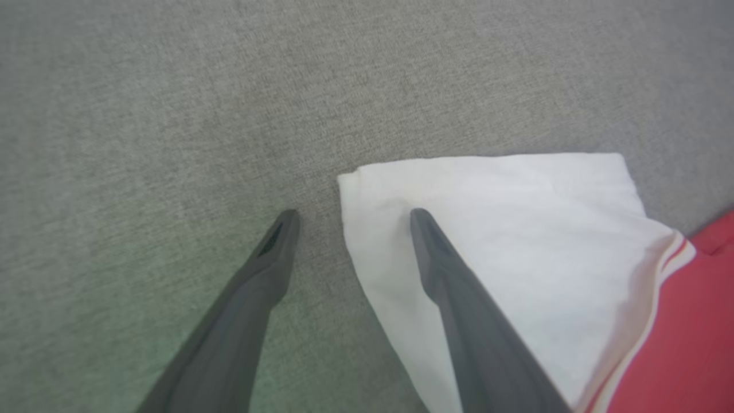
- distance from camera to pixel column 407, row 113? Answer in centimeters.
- 12.5 centimeters.
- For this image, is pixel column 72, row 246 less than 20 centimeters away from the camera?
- Yep.
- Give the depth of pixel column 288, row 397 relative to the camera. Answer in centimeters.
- 9.7 centimeters.
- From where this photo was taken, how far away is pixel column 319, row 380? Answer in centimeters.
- 10.0 centimeters.
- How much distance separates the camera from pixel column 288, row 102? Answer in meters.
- 0.115 meters.
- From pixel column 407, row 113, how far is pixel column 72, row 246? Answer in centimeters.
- 13.3 centimeters.
